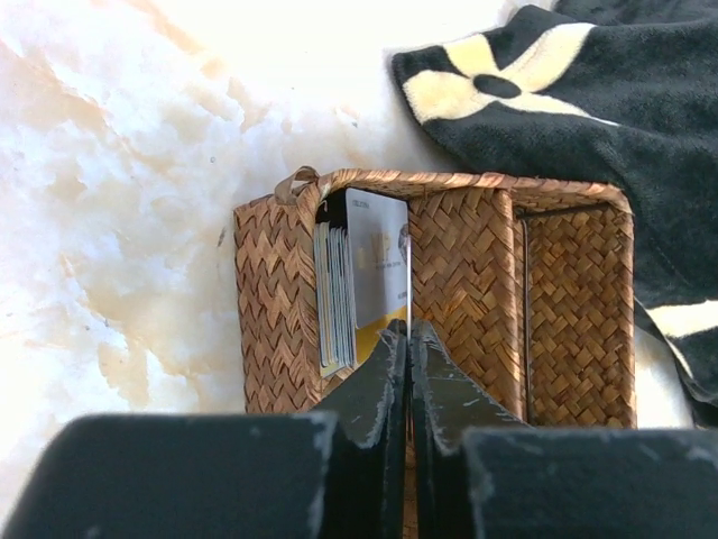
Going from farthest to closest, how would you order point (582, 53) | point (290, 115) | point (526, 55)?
point (526, 55)
point (582, 53)
point (290, 115)

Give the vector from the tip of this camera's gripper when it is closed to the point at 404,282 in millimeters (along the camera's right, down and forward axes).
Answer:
(8, -13, 104)

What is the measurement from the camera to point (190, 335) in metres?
0.22

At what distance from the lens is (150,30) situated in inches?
8.31

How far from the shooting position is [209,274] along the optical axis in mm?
220

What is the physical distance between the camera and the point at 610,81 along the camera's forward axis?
262 millimetres

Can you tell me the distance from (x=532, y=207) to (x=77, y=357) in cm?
23.9

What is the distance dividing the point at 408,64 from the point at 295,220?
0.14 meters

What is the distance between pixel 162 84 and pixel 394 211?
115 mm

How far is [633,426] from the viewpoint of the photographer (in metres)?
0.25

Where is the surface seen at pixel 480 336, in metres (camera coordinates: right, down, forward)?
(0.057, 0.031, 0.220)

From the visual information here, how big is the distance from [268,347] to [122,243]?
0.07 meters

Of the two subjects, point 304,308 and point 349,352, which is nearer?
point 304,308

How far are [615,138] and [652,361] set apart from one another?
265 mm

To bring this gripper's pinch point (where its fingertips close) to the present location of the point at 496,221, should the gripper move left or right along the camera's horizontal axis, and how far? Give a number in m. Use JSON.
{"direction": "right", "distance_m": 0.044}

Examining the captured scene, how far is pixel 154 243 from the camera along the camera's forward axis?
0.21m

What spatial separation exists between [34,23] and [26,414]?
0.14 m

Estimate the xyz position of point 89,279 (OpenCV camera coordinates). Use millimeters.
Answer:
(-104, 4, 198)

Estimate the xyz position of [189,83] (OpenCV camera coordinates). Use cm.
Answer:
(-7.3, -8.1, 21.8)

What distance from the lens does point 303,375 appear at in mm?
167

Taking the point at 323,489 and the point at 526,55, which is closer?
the point at 323,489

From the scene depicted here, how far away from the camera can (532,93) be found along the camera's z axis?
0.28 m

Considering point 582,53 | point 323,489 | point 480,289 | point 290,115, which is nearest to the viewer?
point 323,489

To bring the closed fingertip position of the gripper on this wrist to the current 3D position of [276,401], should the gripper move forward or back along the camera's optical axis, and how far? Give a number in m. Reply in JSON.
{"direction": "forward", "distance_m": 0.042}

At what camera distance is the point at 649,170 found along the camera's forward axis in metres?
0.23

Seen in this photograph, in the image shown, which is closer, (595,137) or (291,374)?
(291,374)

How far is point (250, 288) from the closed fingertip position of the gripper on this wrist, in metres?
0.09
